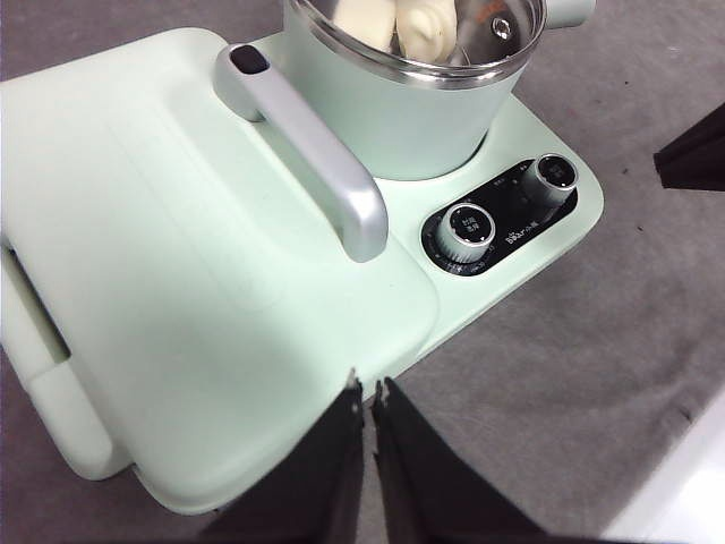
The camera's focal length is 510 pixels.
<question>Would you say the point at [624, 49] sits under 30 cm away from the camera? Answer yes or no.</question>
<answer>No.</answer>
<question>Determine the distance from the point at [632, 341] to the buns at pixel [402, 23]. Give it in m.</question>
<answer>0.279 m</answer>
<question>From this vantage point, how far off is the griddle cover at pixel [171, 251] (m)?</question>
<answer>It's 0.256 m away.</answer>
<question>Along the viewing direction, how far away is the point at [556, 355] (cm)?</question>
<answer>Depth: 36.9 cm.</answer>
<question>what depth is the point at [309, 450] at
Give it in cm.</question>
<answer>The depth is 8.7 cm.</answer>
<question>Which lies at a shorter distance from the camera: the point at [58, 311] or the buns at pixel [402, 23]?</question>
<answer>That would be the point at [58, 311].</answer>
